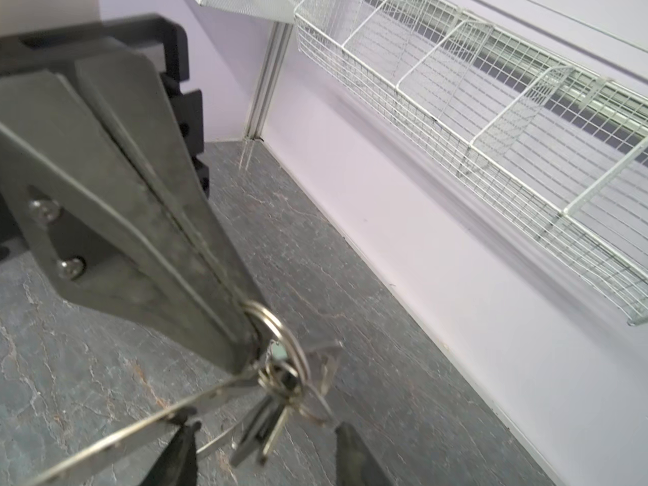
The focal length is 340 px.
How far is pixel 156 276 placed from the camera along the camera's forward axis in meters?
0.075

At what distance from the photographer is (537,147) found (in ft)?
1.681

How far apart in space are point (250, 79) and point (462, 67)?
475 millimetres

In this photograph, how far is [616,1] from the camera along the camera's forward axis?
436 millimetres

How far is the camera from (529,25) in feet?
1.583

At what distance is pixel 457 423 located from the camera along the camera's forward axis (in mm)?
534

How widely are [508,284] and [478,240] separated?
2.90 inches

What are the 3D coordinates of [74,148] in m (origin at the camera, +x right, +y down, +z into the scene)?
(-0.054, -0.019, 0.066)

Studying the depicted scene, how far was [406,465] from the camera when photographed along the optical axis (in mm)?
451

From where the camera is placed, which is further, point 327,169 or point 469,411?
point 327,169

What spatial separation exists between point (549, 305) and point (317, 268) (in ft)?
1.113

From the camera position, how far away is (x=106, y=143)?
70 mm

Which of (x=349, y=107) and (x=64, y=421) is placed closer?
(x=64, y=421)

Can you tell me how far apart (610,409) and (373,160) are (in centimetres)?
48.1

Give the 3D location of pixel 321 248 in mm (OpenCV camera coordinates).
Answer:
(-11, 11, 678)

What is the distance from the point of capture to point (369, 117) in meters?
0.688

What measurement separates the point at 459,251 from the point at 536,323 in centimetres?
13.9

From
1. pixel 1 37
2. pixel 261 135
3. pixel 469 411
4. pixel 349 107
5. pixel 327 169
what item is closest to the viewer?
pixel 1 37

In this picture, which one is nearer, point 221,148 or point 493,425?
point 493,425

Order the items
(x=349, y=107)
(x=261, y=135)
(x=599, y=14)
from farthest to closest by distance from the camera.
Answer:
(x=261, y=135) → (x=349, y=107) → (x=599, y=14)

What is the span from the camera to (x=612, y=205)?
47.3cm

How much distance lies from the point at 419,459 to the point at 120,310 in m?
0.484

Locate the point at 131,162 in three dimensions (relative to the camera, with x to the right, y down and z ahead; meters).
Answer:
(-0.046, -0.018, 0.074)
